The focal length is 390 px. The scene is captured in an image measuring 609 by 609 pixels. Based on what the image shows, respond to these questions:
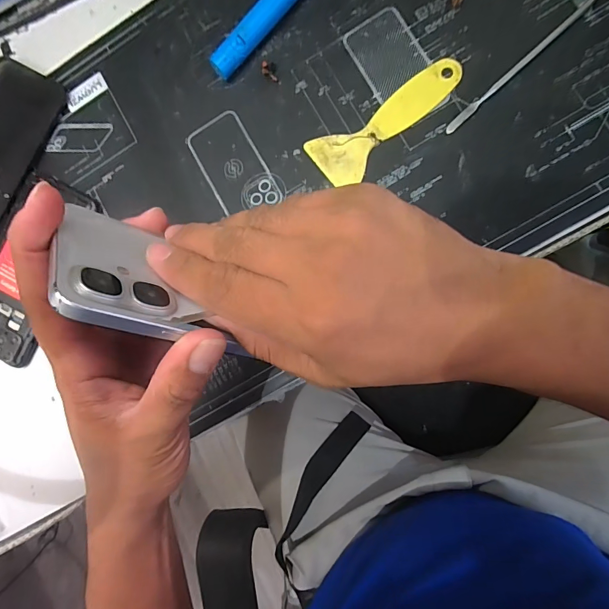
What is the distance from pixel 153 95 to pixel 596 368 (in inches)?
14.63

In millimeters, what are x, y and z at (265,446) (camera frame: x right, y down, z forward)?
(-48, 180, 471)

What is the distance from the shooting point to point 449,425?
1.732ft

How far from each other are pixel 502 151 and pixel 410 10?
131mm

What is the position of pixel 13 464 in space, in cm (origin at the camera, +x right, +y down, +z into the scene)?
(-26.5, 14.7, 33.9)

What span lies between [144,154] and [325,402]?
343 mm

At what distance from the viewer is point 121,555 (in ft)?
0.66

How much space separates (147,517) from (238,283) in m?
0.15

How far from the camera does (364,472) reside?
0.45m

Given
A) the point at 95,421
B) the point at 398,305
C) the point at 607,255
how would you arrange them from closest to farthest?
the point at 398,305, the point at 95,421, the point at 607,255

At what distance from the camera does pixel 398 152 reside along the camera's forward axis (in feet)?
1.01

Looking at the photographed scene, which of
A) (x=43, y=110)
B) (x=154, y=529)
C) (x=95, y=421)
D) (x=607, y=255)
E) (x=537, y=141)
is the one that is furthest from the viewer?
(x=607, y=255)

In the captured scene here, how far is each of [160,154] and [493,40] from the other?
27.0cm

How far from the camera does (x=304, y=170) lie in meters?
0.32

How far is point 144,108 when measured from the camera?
34.7 cm

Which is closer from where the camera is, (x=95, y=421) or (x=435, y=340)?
(x=435, y=340)

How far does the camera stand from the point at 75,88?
0.36 metres

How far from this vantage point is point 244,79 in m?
0.34

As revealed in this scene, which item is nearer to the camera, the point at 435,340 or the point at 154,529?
the point at 435,340

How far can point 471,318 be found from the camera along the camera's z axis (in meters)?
0.16

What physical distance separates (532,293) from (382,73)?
0.764ft

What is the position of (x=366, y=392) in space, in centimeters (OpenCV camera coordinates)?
(8.8, 12.7, 54.0)

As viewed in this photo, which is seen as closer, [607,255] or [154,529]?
[154,529]
